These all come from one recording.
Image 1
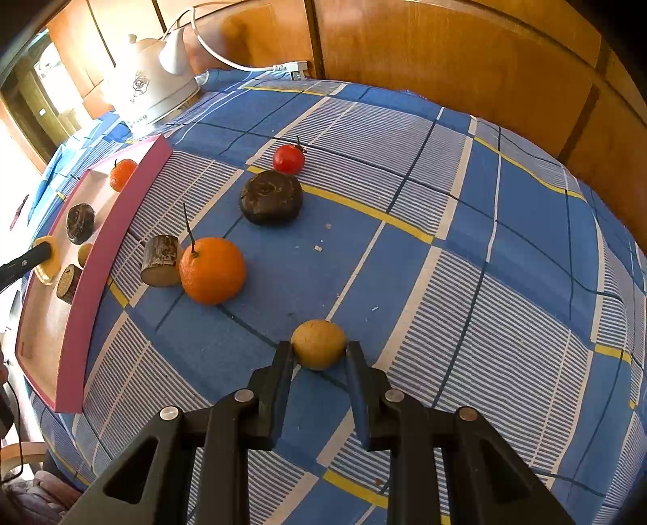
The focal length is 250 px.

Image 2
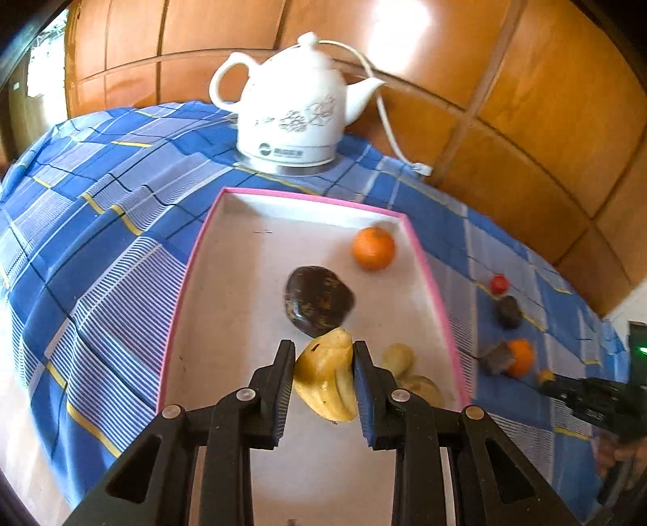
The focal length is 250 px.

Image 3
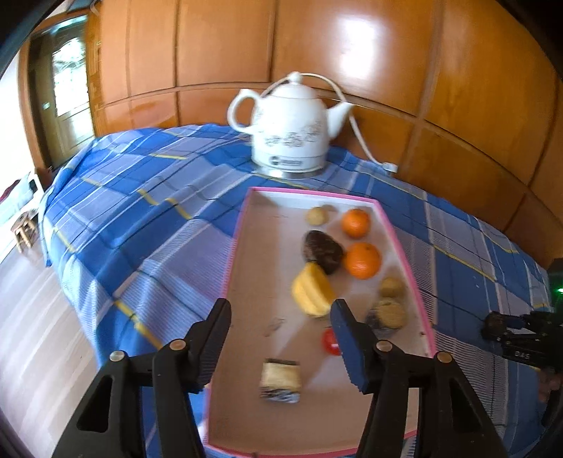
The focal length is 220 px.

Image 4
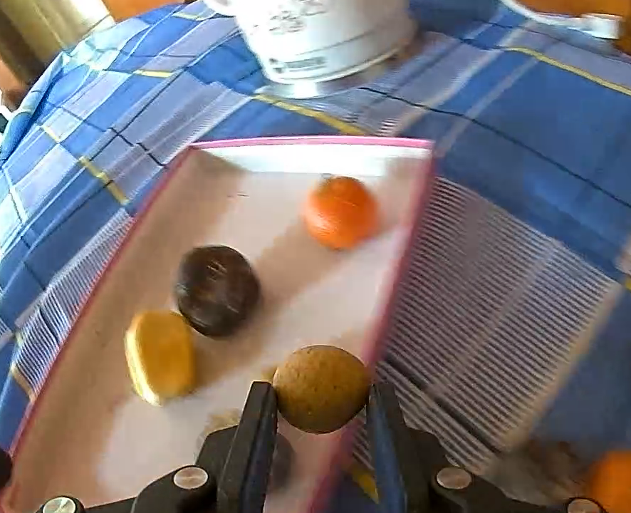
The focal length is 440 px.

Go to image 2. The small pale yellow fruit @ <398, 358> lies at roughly 155 millimetres from the camera.
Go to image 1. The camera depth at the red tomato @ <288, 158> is 174 millimetres.
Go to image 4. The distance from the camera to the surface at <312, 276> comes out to 239 millimetres.
